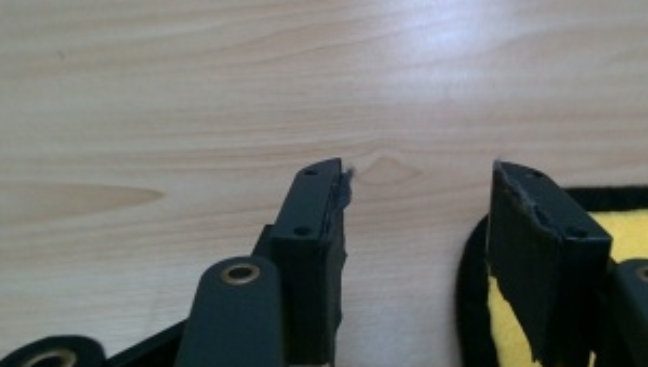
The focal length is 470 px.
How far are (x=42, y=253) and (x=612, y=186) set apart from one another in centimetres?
18.6

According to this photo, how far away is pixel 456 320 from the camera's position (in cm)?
13.1

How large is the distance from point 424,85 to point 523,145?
45 mm

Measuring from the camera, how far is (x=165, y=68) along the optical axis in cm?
19.3

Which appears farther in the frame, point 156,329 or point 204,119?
point 204,119

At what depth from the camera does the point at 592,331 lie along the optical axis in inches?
2.94

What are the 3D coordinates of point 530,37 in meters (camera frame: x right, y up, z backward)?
(0.088, 0.062, -0.192)

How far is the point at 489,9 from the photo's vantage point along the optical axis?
7.97 inches

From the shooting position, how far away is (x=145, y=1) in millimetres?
217

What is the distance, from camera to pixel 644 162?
0.511 feet

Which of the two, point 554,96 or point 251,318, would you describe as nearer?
point 251,318

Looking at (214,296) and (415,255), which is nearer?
(214,296)

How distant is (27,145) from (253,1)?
107mm

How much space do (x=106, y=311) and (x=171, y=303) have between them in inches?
0.72

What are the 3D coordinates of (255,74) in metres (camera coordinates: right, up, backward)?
(-0.026, 0.043, -0.188)

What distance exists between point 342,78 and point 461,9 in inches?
2.63

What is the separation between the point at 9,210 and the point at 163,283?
0.197ft

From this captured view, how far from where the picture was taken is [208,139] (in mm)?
173

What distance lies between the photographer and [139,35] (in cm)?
20.4

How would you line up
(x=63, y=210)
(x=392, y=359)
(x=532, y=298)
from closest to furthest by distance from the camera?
(x=532, y=298)
(x=392, y=359)
(x=63, y=210)

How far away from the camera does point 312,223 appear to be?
0.280 ft

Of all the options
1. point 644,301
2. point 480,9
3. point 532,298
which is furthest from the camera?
point 480,9

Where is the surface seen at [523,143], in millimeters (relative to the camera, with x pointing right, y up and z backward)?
(72, 14, -163)
